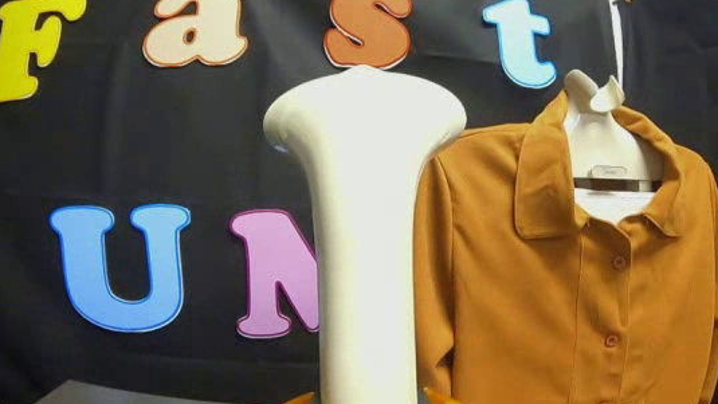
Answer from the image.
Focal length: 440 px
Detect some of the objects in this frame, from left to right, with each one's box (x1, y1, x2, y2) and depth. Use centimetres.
1. blue letter U: [50, 204, 191, 333]; 81.4 cm
2. purple letter N: [231, 209, 319, 338]; 92.0 cm
3. white mannequin: [564, 70, 663, 221]; 44.9 cm

